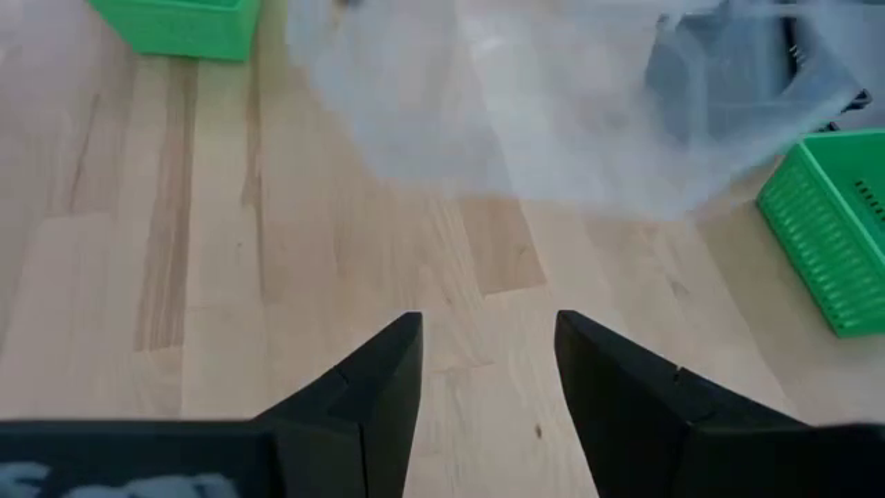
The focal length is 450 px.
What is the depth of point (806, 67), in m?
0.401
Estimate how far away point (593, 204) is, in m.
0.350
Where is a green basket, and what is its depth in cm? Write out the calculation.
Pixel: (822, 195)
Edge pixels: (821, 133), (821, 310)
Apparent size = 310 - 133 = 177 px
Real size ~ 13.0 cm
Depth = focal length * real size / apparent size = 450 * 13.0 / 177 = 33.1 cm
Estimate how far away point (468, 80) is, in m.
0.398
